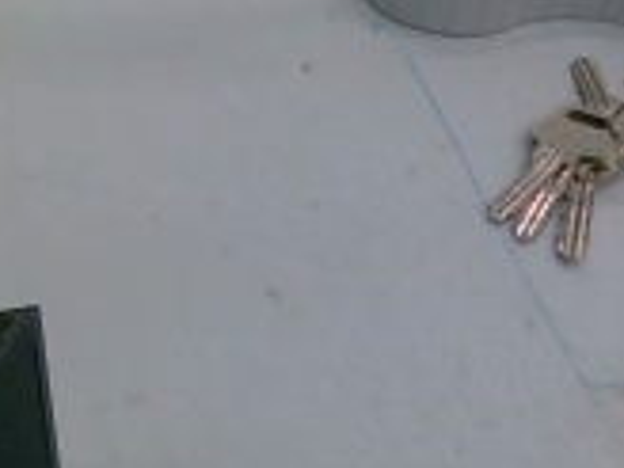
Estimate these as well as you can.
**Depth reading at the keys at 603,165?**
0.227m

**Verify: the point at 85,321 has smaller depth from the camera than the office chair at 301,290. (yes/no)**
I don't see the office chair anywhere in the frame.

